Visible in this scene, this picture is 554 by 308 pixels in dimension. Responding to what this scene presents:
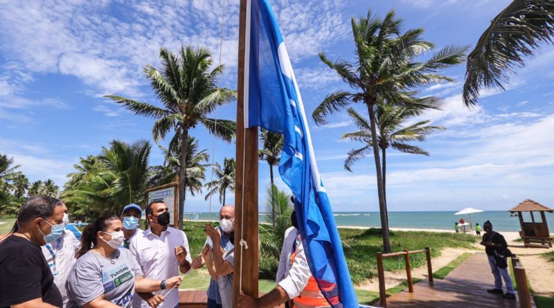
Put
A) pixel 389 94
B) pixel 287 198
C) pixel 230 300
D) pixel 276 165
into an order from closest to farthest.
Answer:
1. pixel 230 300
2. pixel 287 198
3. pixel 389 94
4. pixel 276 165

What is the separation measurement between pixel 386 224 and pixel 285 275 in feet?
42.0

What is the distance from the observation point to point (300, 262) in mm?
1997

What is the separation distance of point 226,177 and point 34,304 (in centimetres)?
3784

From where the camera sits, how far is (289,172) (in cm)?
183

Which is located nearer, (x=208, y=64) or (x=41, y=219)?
(x=41, y=219)

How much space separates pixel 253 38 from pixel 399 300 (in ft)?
23.1

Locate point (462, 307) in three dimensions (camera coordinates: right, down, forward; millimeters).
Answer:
(4156, 3449, 6184)

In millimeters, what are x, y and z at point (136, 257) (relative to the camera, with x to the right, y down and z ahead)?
(-1591, 1165, 3111)

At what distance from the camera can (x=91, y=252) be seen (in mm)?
2328

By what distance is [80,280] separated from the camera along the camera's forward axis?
84.0 inches

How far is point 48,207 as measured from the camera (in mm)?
2125

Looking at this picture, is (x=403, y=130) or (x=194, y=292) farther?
(x=403, y=130)

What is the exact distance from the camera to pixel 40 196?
87.1 inches

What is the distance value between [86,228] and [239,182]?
2.07 metres

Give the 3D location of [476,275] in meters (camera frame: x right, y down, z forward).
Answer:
(7.14, 4.33, 9.84)

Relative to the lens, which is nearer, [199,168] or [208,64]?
[208,64]

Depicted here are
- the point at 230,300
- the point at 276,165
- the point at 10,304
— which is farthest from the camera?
the point at 276,165

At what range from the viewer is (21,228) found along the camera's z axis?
1.97 m

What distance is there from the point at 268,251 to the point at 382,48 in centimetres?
1075

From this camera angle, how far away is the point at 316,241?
1.78 meters

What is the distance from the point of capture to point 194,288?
8.13 m

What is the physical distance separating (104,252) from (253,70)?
2049mm
